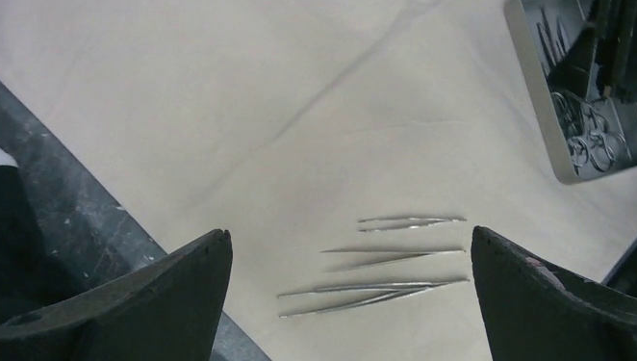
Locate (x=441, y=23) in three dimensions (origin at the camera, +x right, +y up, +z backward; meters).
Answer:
(0.122, 0.156, -0.404)

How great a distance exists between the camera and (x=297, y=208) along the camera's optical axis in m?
0.37

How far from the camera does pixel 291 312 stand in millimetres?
360

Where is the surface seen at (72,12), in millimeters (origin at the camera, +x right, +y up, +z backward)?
(-218, 149, -390)

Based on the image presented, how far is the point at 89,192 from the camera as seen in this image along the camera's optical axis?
1.222ft

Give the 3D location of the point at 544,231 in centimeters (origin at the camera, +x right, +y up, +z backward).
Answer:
(21.6, -4.9, -37.8)

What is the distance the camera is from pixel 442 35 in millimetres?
402

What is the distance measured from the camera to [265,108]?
0.38 m

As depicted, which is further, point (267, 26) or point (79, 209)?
point (267, 26)

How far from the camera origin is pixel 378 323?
36.1cm

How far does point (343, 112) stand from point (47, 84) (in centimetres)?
25.9

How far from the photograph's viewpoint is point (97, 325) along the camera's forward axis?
74mm

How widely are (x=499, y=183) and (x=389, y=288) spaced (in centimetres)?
14.5

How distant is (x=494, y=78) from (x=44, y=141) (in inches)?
16.32

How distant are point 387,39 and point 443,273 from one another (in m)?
0.23

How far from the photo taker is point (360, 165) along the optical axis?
38.0cm

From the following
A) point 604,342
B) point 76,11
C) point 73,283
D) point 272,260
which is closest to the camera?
point 604,342

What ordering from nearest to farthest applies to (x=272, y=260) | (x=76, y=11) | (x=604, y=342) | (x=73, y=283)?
(x=604, y=342) < (x=73, y=283) < (x=272, y=260) < (x=76, y=11)

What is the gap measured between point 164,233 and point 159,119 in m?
0.10

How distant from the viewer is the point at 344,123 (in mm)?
385

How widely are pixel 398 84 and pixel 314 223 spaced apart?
15.4cm

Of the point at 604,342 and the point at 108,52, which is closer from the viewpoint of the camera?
the point at 604,342
